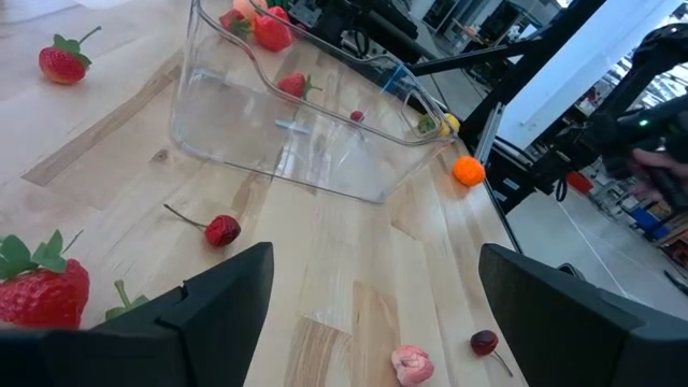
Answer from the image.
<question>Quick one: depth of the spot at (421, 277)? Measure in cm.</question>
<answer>28.1 cm.</answer>
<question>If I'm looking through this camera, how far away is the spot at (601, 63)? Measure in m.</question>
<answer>3.009 m.</answer>
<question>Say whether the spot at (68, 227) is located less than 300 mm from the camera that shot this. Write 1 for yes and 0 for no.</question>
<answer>1</answer>
